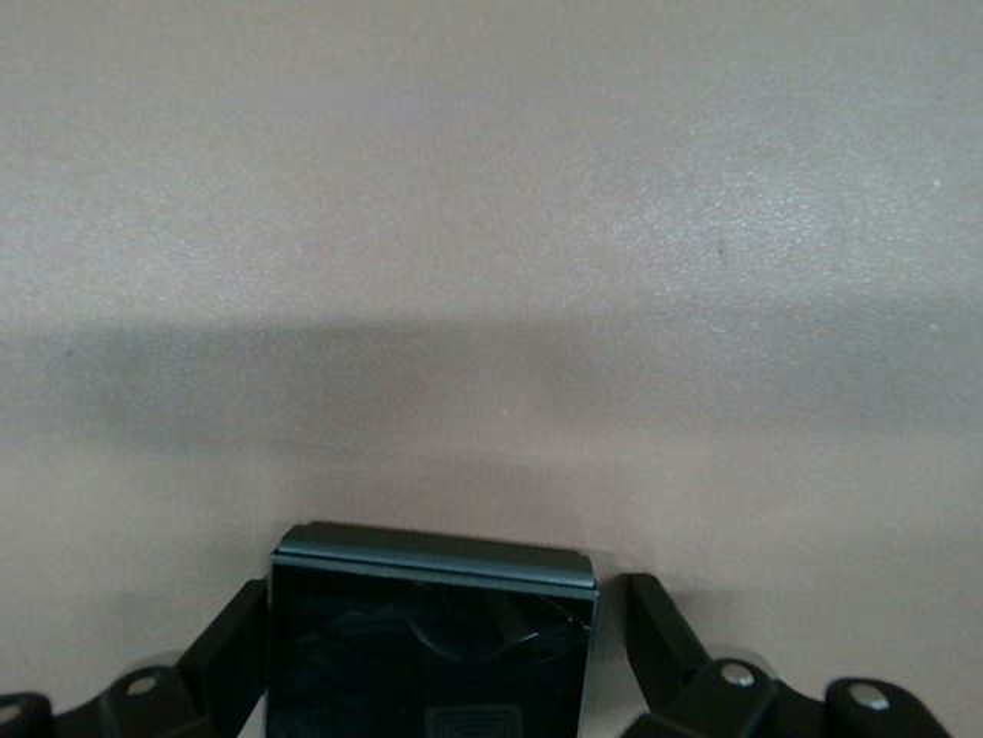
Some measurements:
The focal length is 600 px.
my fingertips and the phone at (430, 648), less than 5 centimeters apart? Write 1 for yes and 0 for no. 1
